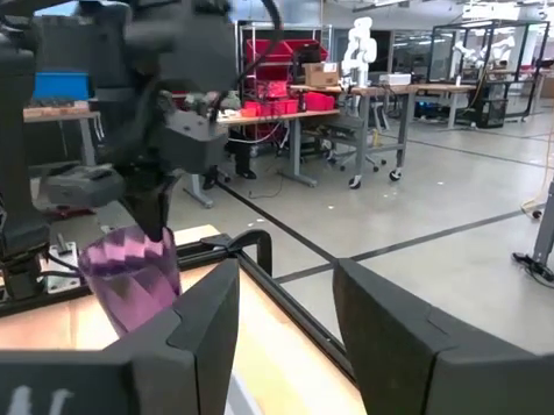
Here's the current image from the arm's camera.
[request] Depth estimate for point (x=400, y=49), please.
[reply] About 5.65 meters.
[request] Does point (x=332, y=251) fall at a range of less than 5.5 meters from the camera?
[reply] Yep.
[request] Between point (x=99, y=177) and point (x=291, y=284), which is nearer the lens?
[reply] Point (x=99, y=177).
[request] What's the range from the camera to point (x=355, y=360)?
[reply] About 0.09 meters.
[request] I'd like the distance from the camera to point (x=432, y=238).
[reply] About 2.86 meters.
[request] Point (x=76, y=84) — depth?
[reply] About 2.75 meters.
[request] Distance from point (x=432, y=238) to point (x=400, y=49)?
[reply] About 3.84 meters.
